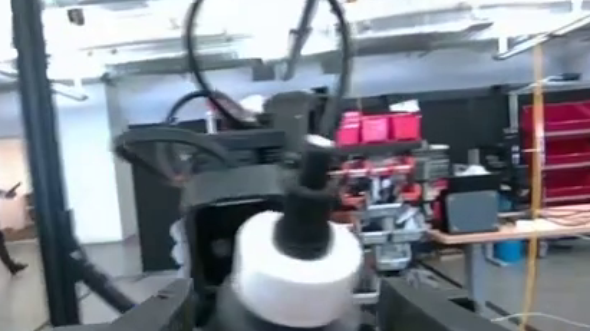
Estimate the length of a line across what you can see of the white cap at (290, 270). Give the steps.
Real size ≈ 2.8 cm
Edges: (235, 260), (354, 283)
Size in the image = √((354 - 235)² + (283 - 260)²) = 121 px
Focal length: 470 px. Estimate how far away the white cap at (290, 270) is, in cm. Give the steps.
Depth = focal length · real size / size in the image = 470 · 2.8 / 121 = 10.9 cm
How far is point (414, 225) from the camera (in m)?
2.194
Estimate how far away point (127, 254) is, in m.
5.336
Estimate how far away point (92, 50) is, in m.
4.918
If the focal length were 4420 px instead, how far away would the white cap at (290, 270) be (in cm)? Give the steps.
Depth = focal length · real size / size in the image = 4420 · 2.8 / 121 = 102.3 cm
